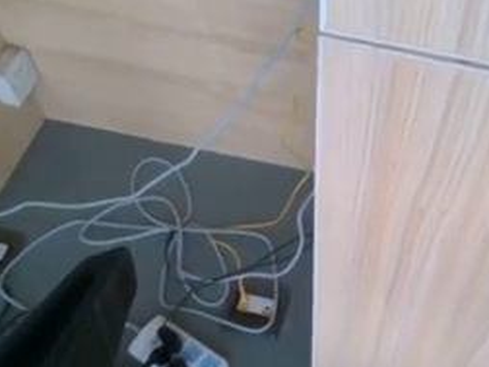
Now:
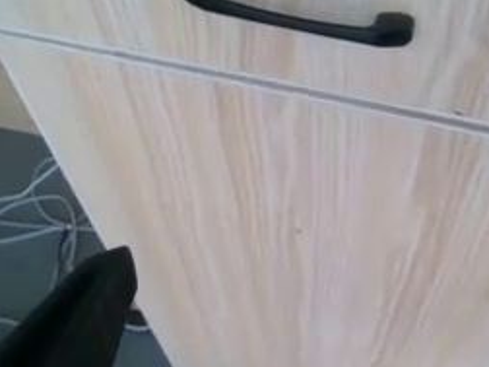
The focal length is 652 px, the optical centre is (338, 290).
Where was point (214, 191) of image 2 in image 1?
[482, 197]
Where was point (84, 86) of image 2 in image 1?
[400, 93]
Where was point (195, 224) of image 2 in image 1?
[436, 229]
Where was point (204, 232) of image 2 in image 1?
[442, 237]
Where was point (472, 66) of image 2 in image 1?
out of view
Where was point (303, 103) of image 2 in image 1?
out of view
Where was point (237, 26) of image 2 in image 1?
out of view
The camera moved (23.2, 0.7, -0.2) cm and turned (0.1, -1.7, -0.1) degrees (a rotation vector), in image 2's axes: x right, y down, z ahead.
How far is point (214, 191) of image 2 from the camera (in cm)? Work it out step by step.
In image 1: (482, 197)
Lens distortion: small
With the camera's turn undone = (482, 197) rotated by (-0.1, 1.7, 0.1) degrees = (503, 198)
Shift in x = 503 - 214 = 289 px
Pixels from centre = 503 - 338 = 165 px
Depth = (focal length · move right - pixels from centre · move ahead) / shift = (652 · 23.2 - 165 · (-0.2)) / 289 = (15126.4 - (-33)) / 289 = 15159.4 / 289 = 52.5 cm
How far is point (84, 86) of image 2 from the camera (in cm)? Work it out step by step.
In image 1: (400, 93)
Lens distortion: small
With the camera's turn undone = (400, 93) rotated by (-0.1, 1.7, 0.1) degrees = (420, 94)
Shift in x = 420 - 84 = 336 px
Pixels from centre = 420 - 338 = 82 px
Depth = (focal length · move right - pixels from centre · move ahead) / shift = (652 · 23.2 - 82 · (-0.2)) / 336 = (15126.4 - (-16.4)) / 336 = 15142.8 / 336 = 45.1 cm
